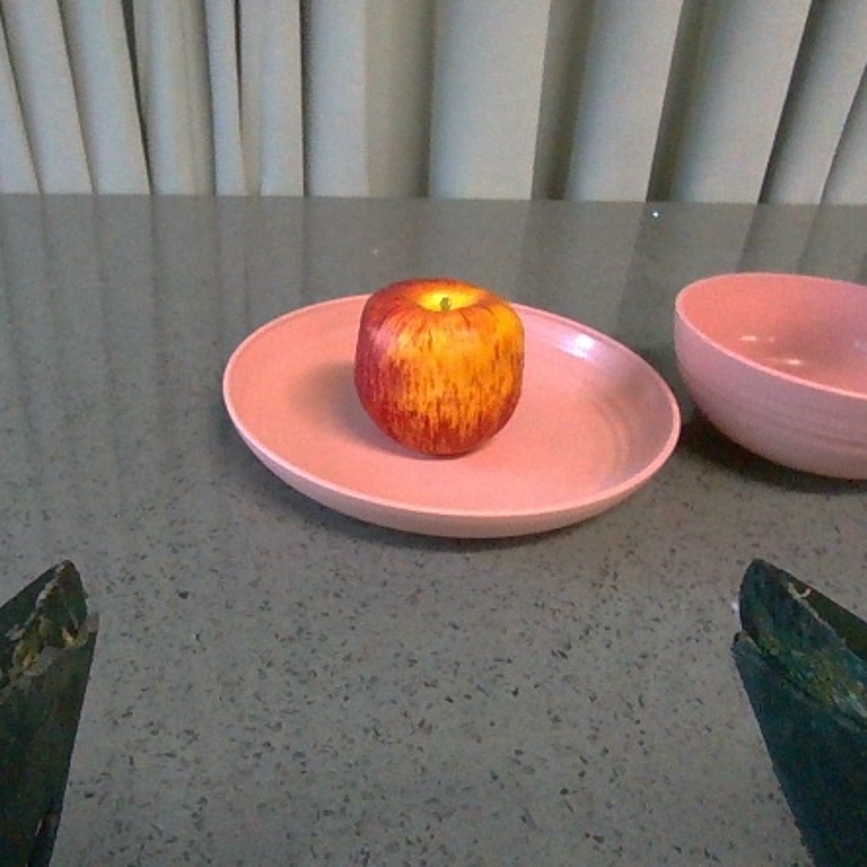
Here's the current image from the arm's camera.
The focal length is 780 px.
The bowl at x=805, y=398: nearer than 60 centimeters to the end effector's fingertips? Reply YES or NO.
YES
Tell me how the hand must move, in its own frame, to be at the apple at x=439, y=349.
right by 3.3 centimeters; down by 5.9 centimeters; forward by 19.0 centimeters
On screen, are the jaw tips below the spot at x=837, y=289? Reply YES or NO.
YES
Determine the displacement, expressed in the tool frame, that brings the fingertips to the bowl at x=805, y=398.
right by 16.6 centimeters; down by 6.9 centimeters; forward by 17.0 centimeters
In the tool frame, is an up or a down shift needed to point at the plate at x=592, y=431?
down
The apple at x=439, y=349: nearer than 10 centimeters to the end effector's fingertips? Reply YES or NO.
NO
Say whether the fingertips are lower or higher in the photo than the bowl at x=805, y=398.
lower
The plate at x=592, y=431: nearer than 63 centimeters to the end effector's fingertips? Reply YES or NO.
YES
